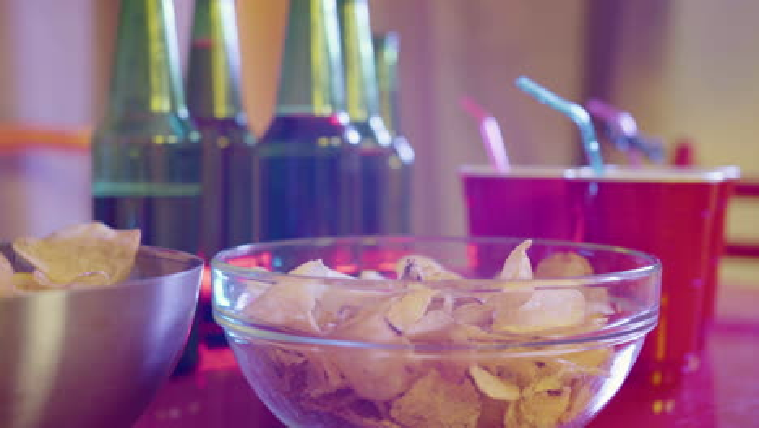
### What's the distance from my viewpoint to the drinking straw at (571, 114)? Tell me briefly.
It's 25.5in away.

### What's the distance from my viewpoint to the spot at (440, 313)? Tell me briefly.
It's 18.6in away.

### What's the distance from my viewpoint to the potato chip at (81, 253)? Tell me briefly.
It's 20.7in away.

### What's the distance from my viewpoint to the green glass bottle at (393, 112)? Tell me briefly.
It's 35.4in away.

